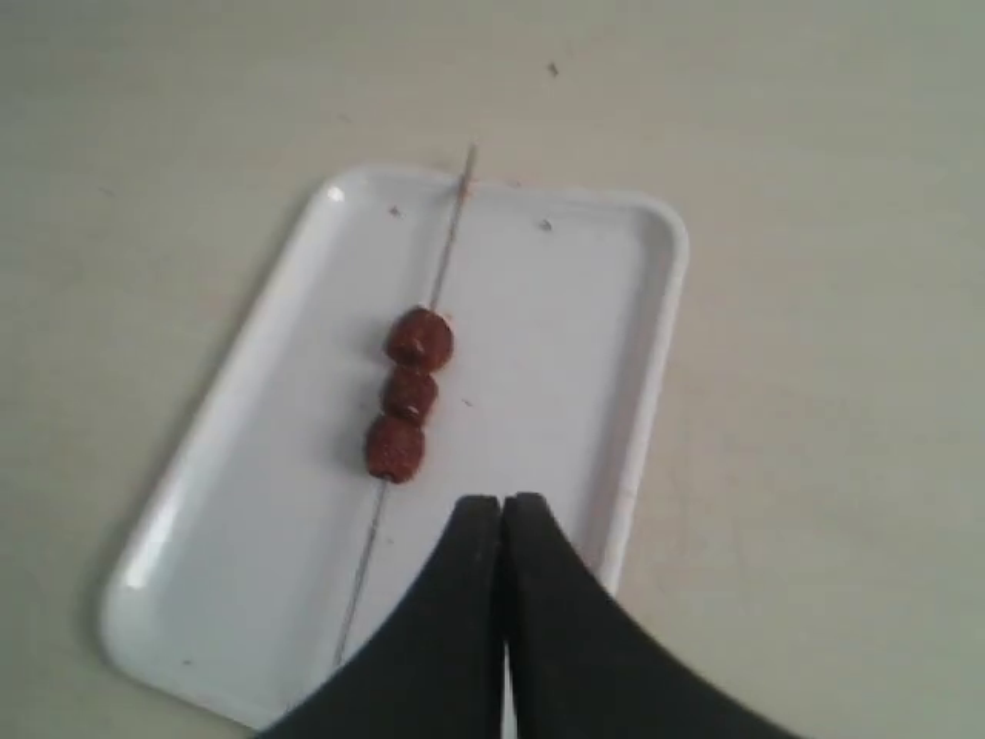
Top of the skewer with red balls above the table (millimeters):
22
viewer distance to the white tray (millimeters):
303
